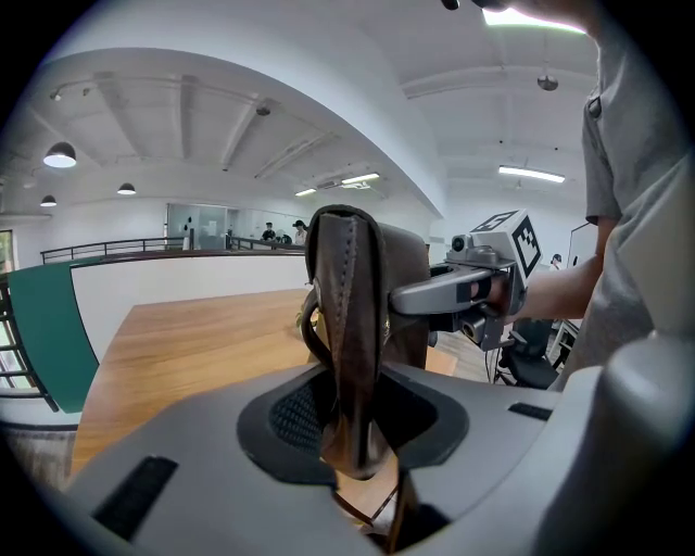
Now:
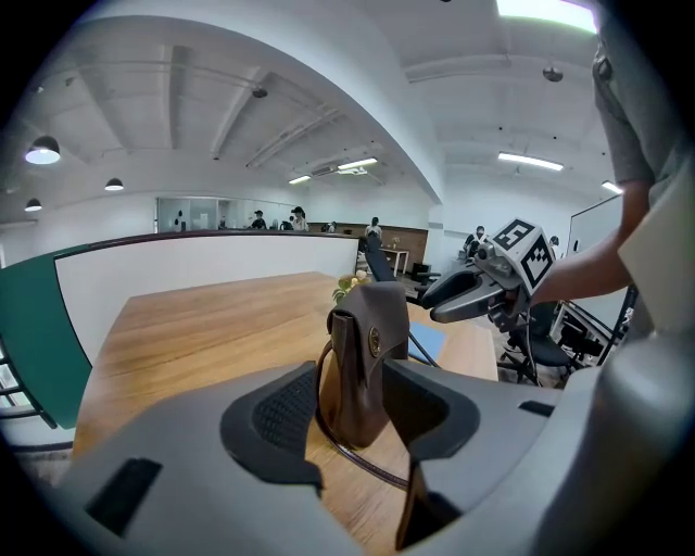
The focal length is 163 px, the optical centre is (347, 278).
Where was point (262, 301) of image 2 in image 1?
[242, 317]
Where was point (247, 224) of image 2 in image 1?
[254, 233]
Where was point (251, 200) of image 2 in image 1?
[259, 210]
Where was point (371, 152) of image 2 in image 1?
[373, 167]
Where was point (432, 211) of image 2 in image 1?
[434, 225]
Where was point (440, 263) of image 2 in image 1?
hidden
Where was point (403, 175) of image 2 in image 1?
[406, 189]
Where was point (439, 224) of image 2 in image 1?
[440, 238]
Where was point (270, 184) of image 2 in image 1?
[278, 195]
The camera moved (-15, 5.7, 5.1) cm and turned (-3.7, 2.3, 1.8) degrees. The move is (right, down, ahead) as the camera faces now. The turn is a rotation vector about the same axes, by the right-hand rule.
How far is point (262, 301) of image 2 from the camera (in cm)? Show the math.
In image 1: (242, 317)
Lens distortion: too large to triangulate
Depth by eye: about 55.4 cm
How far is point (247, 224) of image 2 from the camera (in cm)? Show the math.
In image 1: (254, 233)
Lens distortion: too large to triangulate
Depth by eye: about 530.6 cm
